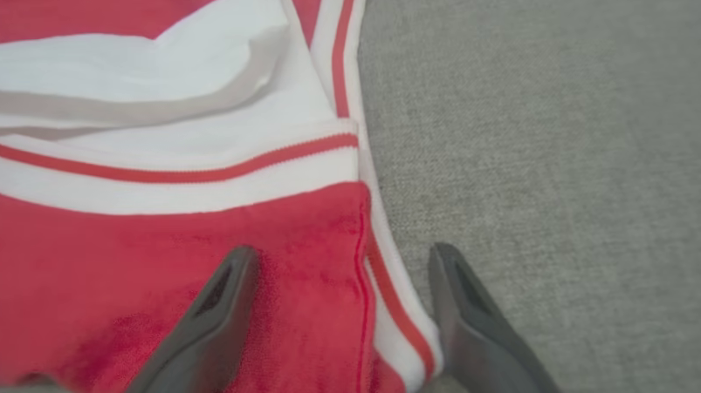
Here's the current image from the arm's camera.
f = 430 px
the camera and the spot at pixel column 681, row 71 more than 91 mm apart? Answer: yes
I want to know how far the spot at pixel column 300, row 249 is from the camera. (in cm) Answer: 10 cm
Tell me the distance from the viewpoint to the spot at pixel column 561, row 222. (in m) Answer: 0.10 m
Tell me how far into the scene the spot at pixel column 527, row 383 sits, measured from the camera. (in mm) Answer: 67 mm
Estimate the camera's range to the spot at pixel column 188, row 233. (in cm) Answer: 11 cm
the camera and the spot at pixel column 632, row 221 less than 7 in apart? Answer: yes
